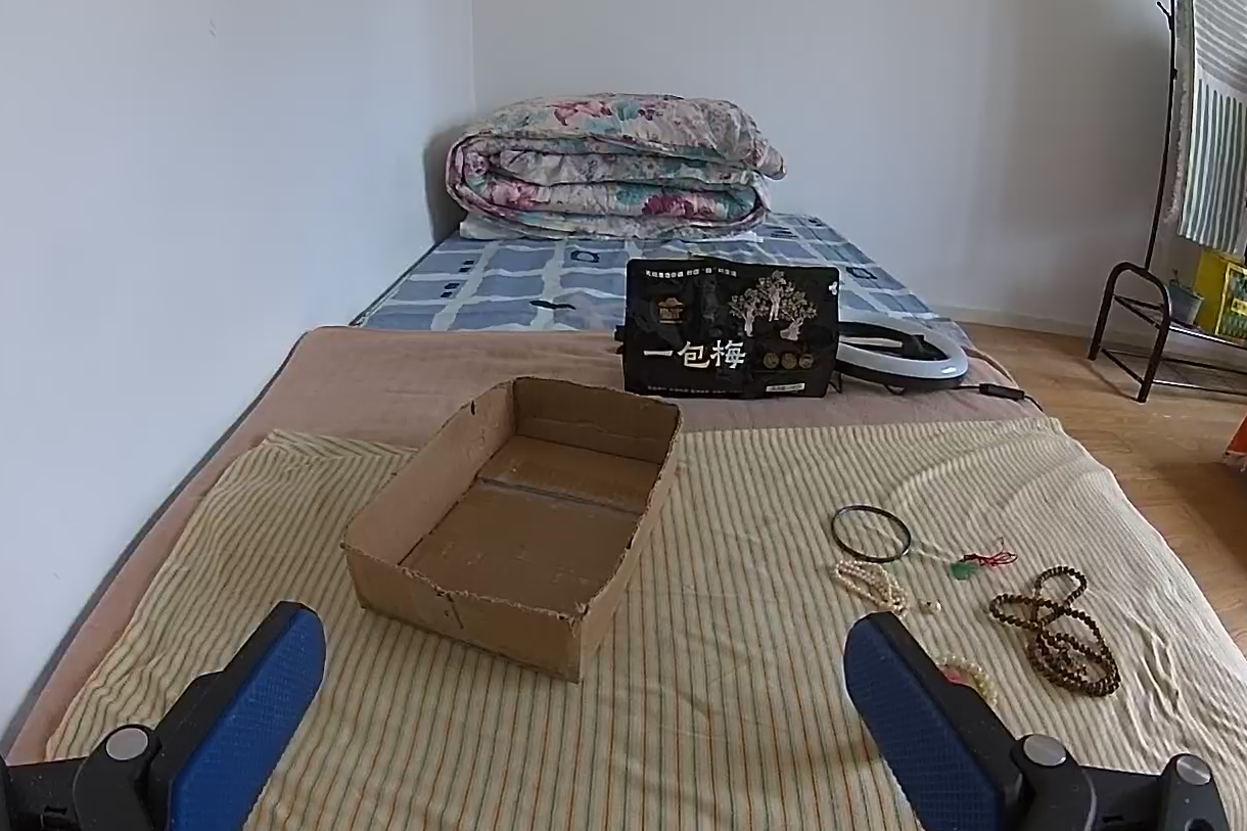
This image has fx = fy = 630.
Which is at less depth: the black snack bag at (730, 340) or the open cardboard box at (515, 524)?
open cardboard box
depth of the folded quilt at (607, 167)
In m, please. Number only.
1.293
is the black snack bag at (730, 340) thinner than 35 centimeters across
Yes.
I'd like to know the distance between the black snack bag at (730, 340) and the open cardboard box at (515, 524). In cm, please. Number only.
32.2
